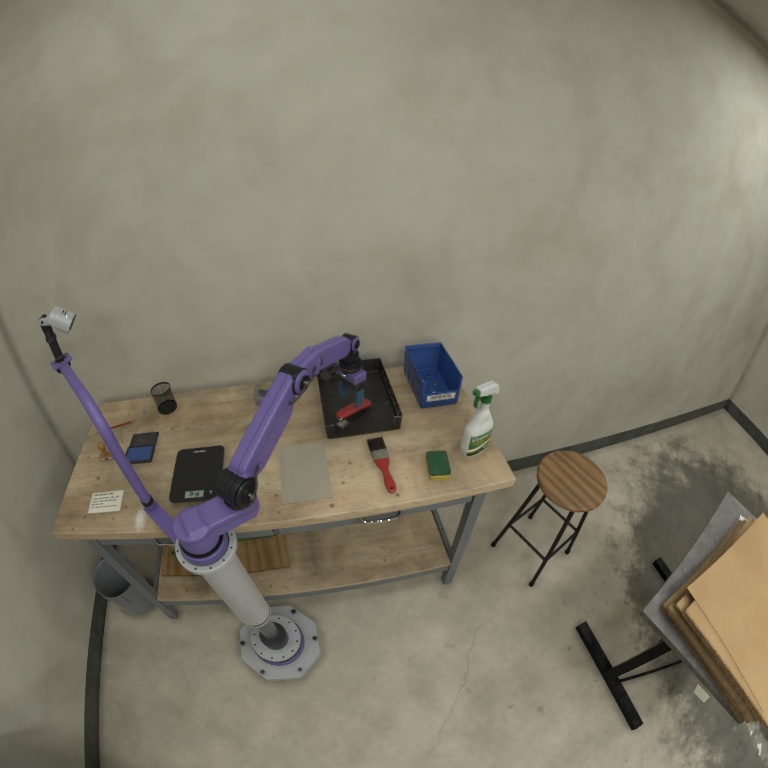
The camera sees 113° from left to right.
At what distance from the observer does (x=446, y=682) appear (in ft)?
4.321

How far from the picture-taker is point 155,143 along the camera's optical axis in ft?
2.858

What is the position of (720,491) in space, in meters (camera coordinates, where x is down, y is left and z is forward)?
(0.791, -2.477, 2.032)

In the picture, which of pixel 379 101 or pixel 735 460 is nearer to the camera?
pixel 379 101

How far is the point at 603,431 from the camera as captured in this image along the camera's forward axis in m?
2.308

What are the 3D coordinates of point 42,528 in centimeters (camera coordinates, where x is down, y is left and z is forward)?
(61.2, 144.6, 111.7)

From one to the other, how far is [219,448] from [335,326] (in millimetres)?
602

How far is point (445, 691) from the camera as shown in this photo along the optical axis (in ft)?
4.210

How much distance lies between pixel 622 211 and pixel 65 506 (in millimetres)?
2414

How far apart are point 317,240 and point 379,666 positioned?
171.7cm

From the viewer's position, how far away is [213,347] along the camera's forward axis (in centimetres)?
134.6

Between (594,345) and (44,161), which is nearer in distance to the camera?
(44,161)

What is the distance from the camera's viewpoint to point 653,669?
3.933ft

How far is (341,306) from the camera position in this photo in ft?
4.505

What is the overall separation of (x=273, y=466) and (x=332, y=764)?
1.271 m

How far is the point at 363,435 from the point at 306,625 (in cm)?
97.4

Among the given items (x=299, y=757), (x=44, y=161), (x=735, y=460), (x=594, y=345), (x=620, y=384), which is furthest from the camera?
(x=735, y=460)

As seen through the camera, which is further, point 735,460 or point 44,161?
point 735,460

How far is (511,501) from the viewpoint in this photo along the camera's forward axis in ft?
6.923

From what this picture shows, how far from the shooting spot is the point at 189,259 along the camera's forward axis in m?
1.128

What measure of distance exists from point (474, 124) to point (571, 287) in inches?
32.84

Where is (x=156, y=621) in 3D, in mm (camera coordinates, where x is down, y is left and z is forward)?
(1161, 1112, 1427)

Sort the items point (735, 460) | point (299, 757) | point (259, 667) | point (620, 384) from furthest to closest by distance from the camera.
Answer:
1. point (735, 460)
2. point (620, 384)
3. point (259, 667)
4. point (299, 757)
